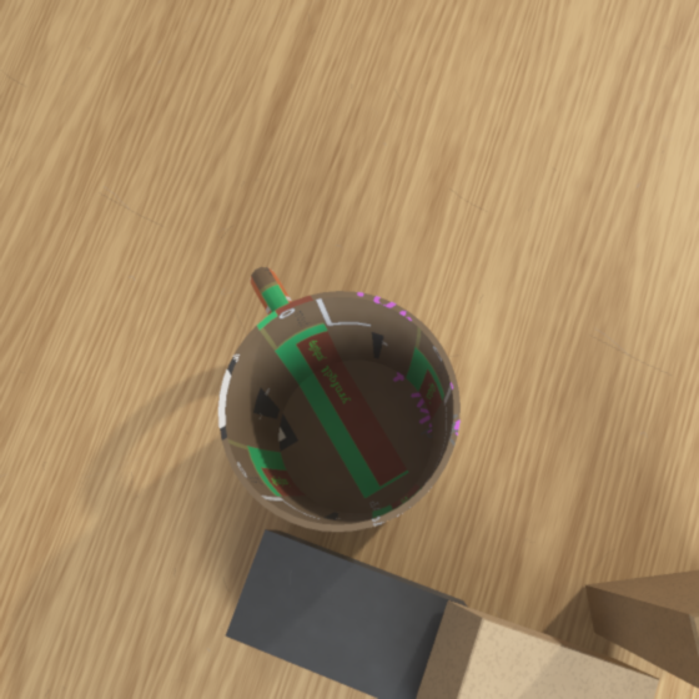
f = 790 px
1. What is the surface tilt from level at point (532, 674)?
~28 deg.
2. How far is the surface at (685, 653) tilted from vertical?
~0 deg.
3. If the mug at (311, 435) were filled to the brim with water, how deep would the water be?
~73 millimetres.
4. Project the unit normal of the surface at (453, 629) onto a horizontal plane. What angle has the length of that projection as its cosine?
~28 deg.
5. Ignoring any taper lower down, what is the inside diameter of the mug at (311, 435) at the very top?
~76 millimetres.
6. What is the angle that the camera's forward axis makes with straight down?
~14 deg.
